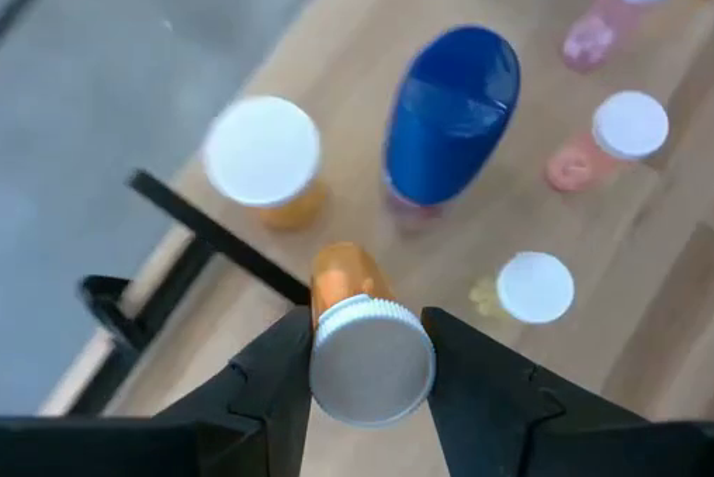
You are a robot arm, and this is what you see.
Would it be a mistake to describe the blue-lidded jar as being to the right of the white lid in this photo?
Options: yes | no
Answer: no
For a vector drawn from the blue-lidded jar to the white lid in image coordinates, does its horizontal component point left or right?
Options: right | left
Answer: left
